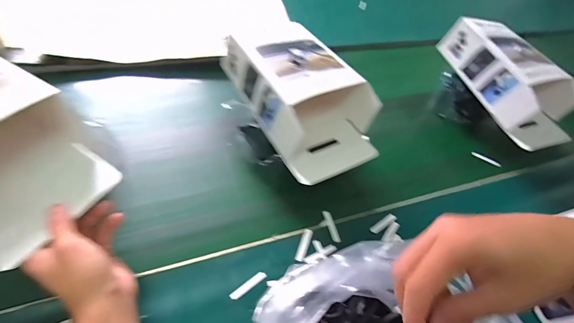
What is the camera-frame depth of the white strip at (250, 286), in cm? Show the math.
Edge pixels: (231, 299), (264, 272)
True span parallel to the image plane ~ 5.2 cm
Span in the image = sqrt((264 - 231)**2 + (299 - 272)**2) = 43 px
Focal length ~ 310 px
Distance = focal length * true span / span in the image = 310 * 5.2 / 43 = 37.5 cm
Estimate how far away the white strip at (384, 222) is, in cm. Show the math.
Edge pixels: (371, 232), (394, 215)
True span parallel to the image plane ~ 4.2 cm
Span in the image = sqrt((394 - 371)**2 + (232 - 215)**2) = 29 px
Distance = focal length * true span / span in the image = 310 * 4.2 / 29 = 44.9 cm
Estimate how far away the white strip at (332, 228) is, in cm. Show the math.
Edge pixels: (324, 210), (338, 242)
True span parallel to the image plane ~ 4.9 cm
Span in the image = sqrt((338 - 324)**2 + (242 - 210)**2) = 35 px
Distance = focal length * true span / span in the image = 310 * 4.9 / 35 = 43.4 cm
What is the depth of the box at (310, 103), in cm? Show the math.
Edge pixels: (259, 27), (346, 171)
True span parallel to the image plane ~ 24.7 cm
Span in the image = sqrt((346 - 259)**2 + (171 - 27)**2) = 168 px
Distance = focal length * true span / span in the image = 310 * 24.7 / 168 = 45.6 cm
